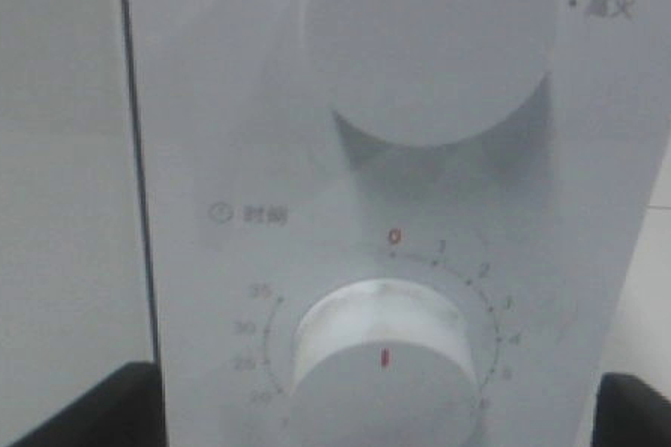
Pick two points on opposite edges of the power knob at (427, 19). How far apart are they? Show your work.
Real size ≈ 3.2 cm
Edges: (305, 19), (553, 19)
Size in the image = 553 - 305 = 248 px
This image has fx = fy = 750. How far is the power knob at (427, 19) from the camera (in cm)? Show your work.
Depth = focal length * real size / size in the image = 750 * 3.2 / 248 = 9.7 cm
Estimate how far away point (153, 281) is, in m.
0.132
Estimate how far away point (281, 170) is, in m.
0.122
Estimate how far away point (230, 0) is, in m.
0.108
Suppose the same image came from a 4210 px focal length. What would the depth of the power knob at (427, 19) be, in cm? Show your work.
Depth = focal length * real size / size in the image = 4210 * 3.2 / 248 = 54.3 cm
